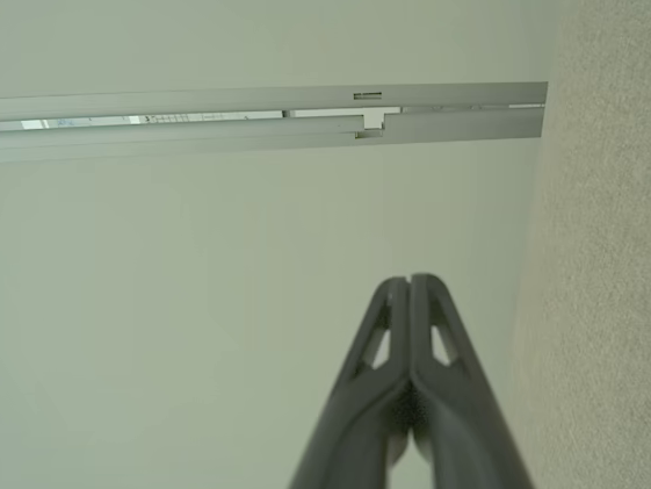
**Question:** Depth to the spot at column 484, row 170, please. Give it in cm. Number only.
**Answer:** 71.1

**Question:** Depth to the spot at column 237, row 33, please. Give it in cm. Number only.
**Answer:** 64.1

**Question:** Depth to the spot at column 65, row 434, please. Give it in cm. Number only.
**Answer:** 96.2

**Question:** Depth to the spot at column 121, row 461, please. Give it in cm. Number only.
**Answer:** 99.5

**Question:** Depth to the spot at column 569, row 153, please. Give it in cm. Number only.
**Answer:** 31.9

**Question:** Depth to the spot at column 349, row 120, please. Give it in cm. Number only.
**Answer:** 68.6

